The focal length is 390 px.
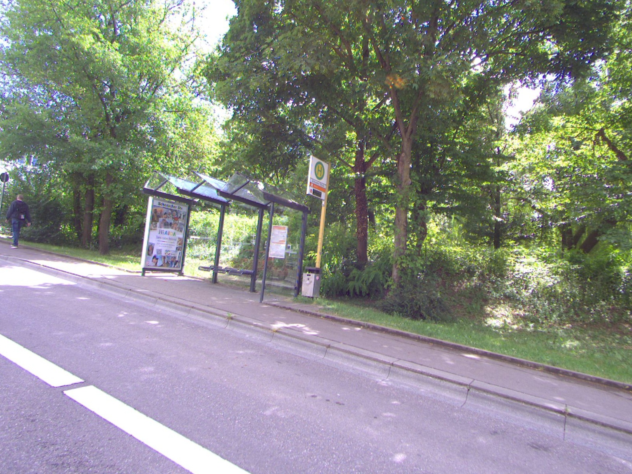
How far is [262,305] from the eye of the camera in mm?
8538

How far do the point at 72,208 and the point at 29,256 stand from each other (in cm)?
916

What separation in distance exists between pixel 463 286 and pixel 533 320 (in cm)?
255

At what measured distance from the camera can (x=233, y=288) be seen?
11.4 meters

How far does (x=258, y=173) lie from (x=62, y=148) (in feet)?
78.4

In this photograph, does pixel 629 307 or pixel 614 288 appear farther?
pixel 614 288

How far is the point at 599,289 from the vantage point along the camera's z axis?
10.9 m

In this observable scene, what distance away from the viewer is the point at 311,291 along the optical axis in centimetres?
953

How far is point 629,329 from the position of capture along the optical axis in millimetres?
8896

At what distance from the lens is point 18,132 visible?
1353 centimetres

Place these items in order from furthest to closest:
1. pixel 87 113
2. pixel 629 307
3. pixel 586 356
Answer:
pixel 87 113
pixel 629 307
pixel 586 356

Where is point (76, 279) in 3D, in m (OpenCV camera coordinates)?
(-5.69, 0.99, 9.56)

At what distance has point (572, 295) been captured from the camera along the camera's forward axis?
35.3 feet

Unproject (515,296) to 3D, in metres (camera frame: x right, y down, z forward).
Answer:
(5.94, 1.70, 11.24)

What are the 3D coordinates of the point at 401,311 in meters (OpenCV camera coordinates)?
(2.09, 1.75, 9.32)

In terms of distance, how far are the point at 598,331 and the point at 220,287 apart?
32.0 feet

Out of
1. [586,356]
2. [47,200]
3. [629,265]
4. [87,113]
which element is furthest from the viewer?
[47,200]

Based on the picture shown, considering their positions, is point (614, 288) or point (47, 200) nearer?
point (614, 288)

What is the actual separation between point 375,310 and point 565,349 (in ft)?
14.2

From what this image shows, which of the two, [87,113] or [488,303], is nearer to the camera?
[488,303]

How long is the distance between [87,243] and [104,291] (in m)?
12.7

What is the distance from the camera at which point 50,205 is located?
19841mm

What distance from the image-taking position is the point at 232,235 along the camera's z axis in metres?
19.2
